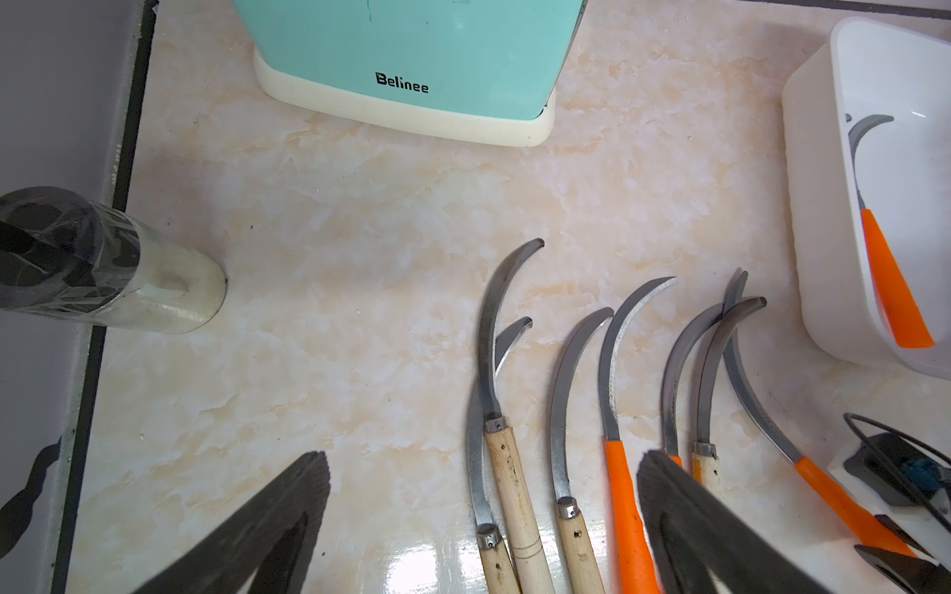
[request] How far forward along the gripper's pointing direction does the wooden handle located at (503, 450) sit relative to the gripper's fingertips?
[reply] Still 11.3 cm.
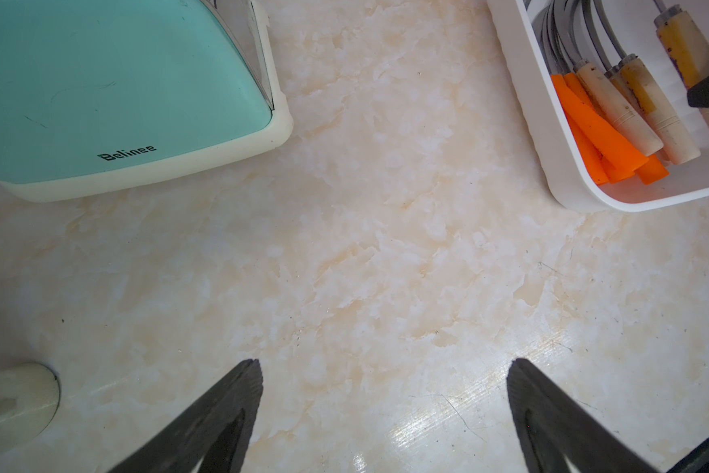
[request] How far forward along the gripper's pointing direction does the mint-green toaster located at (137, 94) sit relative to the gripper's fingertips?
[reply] Still 14.9 cm.
